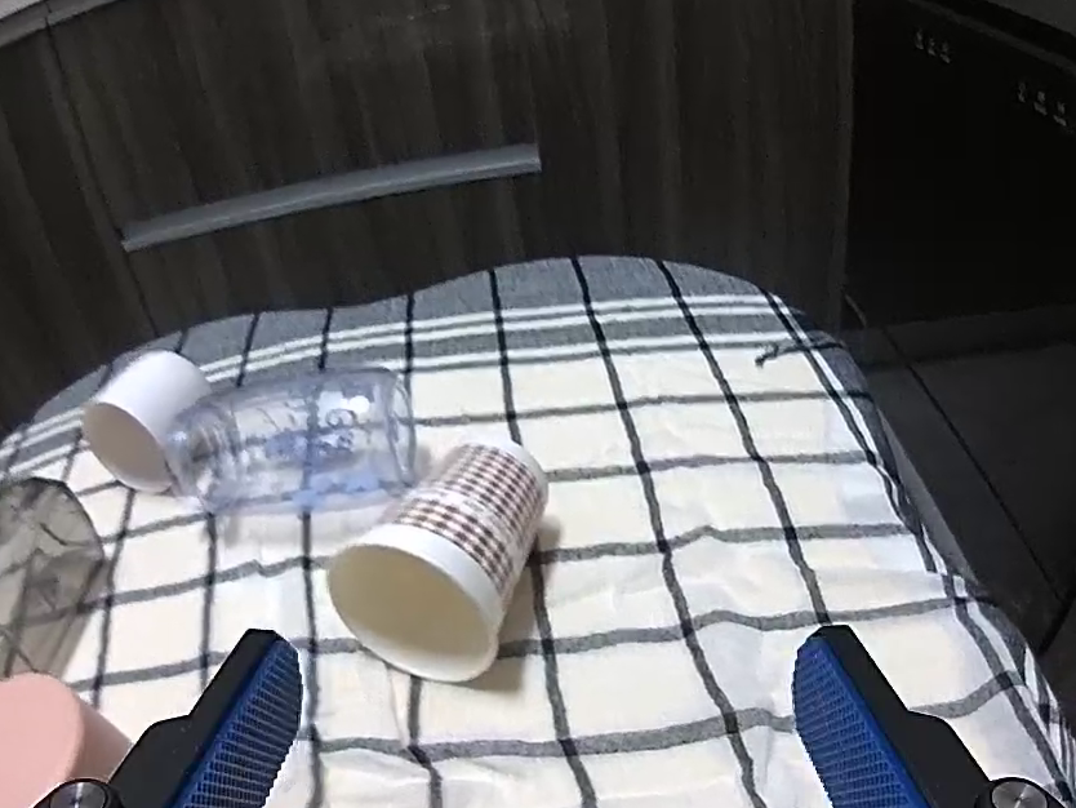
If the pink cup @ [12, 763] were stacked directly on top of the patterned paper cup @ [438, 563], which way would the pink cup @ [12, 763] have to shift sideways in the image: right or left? Right
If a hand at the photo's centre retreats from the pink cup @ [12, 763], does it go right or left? Right
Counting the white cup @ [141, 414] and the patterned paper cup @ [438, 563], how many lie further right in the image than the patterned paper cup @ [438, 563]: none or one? None
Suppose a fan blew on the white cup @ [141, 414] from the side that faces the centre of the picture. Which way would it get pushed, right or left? Left
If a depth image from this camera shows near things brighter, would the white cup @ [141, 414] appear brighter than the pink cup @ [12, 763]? No
